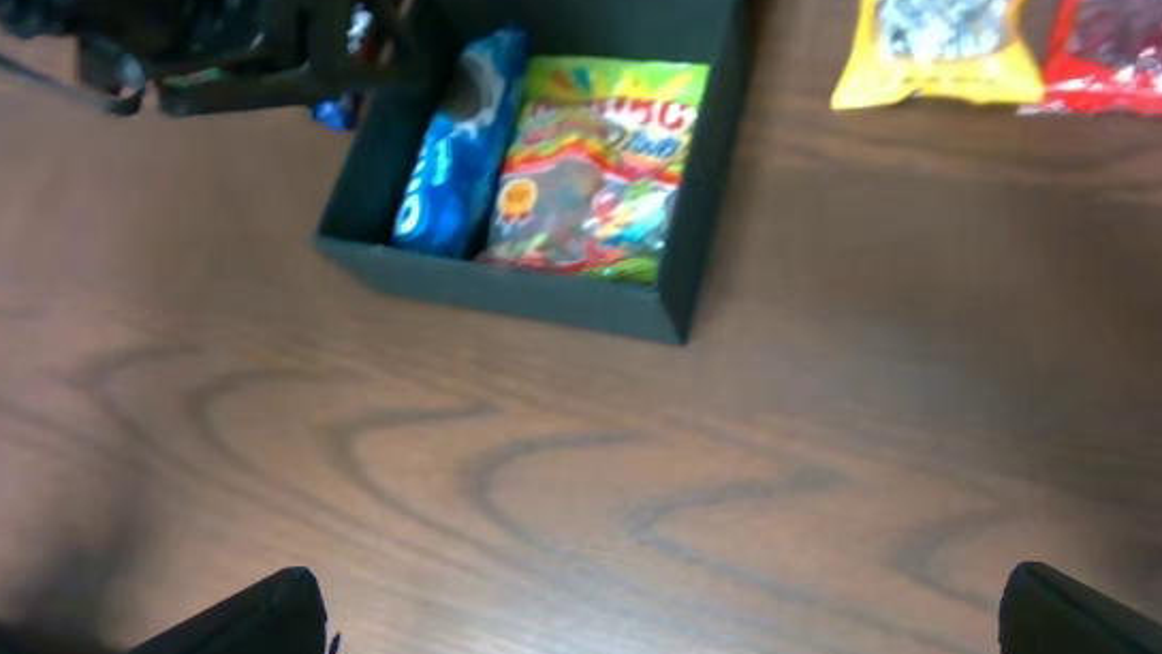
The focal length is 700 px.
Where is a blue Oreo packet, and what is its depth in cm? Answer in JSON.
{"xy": [451, 189], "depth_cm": 41.3}
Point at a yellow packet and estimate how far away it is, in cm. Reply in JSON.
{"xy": [940, 48], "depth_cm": 39.5}
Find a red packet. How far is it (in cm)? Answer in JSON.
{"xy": [1154, 52], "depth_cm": 37.1}
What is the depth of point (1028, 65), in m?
0.384
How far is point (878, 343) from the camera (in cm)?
37.7
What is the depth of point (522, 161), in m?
0.437
